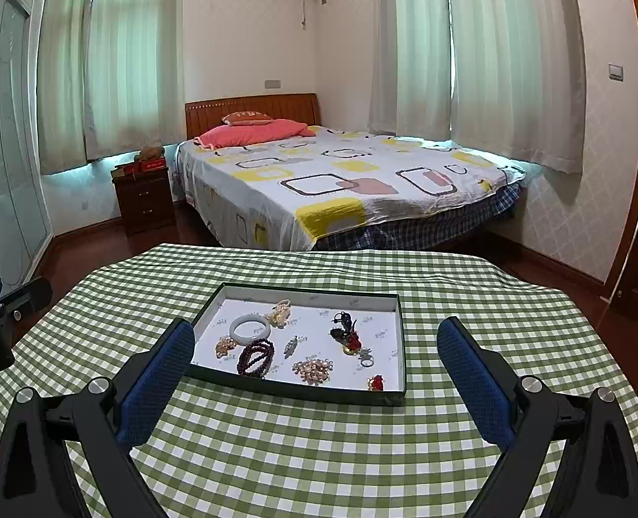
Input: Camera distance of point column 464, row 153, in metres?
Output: 1.608m
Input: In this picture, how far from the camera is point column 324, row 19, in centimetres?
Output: 233.9cm
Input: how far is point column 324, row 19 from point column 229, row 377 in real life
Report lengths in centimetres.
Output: 320.4cm
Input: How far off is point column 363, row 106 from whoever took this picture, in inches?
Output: 93.9in
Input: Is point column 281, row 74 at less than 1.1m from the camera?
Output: no
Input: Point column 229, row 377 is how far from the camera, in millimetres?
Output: 374mm
